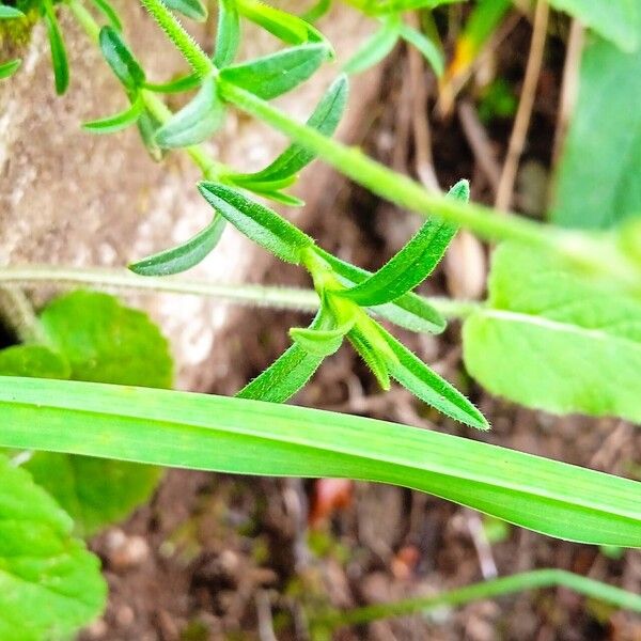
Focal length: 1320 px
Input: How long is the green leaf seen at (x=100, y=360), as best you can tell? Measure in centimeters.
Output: about 3.5 cm
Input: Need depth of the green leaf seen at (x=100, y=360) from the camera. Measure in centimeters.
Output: about 19.3 cm
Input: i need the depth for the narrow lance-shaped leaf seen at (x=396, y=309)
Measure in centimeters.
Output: about 15.2 cm
